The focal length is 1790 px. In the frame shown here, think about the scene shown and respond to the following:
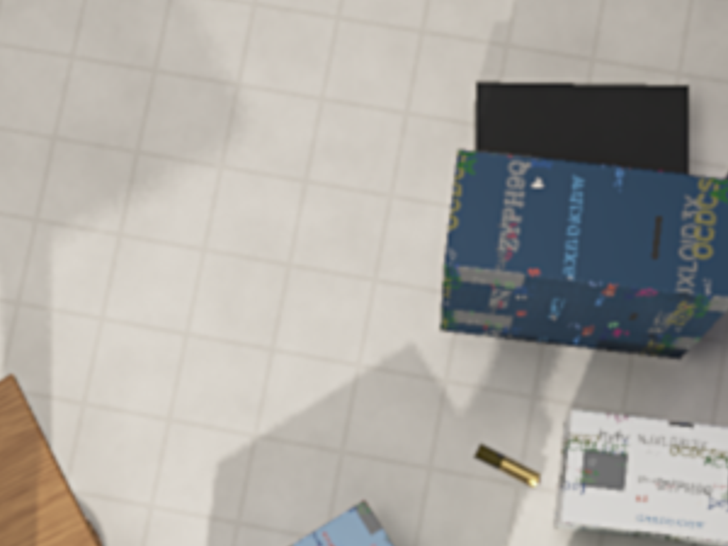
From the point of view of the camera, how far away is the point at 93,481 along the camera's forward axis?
45.59 inches

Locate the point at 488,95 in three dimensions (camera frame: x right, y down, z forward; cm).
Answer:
(8.1, -11.6, 117.5)

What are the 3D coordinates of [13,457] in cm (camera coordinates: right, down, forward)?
(-19.4, 10.2, 98.0)

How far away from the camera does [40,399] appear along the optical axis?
46.06 inches

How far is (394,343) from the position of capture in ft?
3.84

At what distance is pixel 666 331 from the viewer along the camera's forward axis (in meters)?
1.07

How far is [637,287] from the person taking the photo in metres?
0.95

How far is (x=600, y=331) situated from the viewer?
1.09 meters

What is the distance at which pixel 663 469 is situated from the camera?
107.8 cm

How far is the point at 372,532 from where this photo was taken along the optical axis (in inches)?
42.44

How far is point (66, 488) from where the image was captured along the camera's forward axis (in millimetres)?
976
